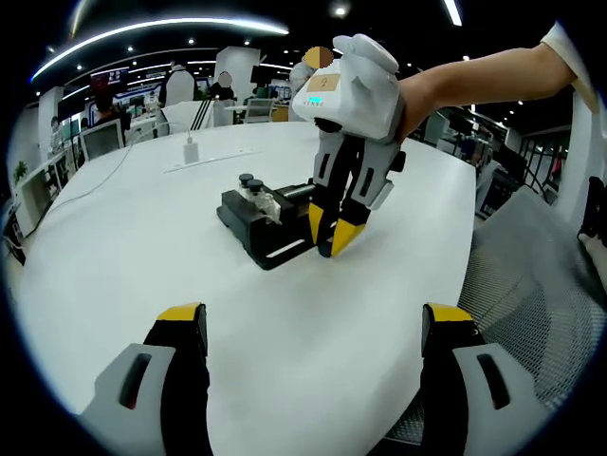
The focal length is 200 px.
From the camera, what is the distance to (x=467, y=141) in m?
3.442

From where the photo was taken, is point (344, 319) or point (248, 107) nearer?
point (344, 319)

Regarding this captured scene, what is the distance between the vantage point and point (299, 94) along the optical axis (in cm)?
12.8

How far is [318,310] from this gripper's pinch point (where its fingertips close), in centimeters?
5.5

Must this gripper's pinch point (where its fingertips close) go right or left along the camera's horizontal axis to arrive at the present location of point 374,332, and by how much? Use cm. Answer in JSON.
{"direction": "right", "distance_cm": 5.2}

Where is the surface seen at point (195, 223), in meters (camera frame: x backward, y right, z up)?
(-0.244, -0.157, -0.003)

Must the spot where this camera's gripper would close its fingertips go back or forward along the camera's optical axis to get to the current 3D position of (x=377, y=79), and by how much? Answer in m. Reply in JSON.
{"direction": "back", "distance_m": 0.021}

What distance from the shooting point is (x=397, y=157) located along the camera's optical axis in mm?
159

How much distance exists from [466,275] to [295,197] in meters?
0.298

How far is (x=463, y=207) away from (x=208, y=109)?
130.5cm

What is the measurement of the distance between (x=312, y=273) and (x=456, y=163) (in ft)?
4.819

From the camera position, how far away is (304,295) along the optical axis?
0.179 meters

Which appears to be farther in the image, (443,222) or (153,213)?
(443,222)

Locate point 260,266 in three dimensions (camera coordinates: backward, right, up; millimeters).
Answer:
(-200, -52, -47)

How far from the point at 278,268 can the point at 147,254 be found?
0.543ft

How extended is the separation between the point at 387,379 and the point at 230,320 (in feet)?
0.450

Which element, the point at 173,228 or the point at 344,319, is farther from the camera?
the point at 173,228

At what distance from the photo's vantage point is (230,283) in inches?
6.98

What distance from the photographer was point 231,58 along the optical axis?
148.49 inches

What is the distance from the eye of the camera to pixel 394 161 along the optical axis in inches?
6.28

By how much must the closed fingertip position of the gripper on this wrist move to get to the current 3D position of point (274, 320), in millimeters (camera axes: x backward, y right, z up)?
(-37, -34, -25)

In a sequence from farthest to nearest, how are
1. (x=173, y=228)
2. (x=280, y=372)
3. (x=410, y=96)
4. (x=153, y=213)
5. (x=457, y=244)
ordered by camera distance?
(x=457, y=244) > (x=153, y=213) > (x=173, y=228) > (x=410, y=96) > (x=280, y=372)

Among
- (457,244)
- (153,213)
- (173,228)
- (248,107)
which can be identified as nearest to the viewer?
(173,228)

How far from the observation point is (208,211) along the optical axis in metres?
0.272

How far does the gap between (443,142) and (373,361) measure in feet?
16.821

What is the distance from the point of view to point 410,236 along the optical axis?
0.284 meters

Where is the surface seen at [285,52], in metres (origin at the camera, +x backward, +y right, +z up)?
(-4.418, -0.768, 5.039)
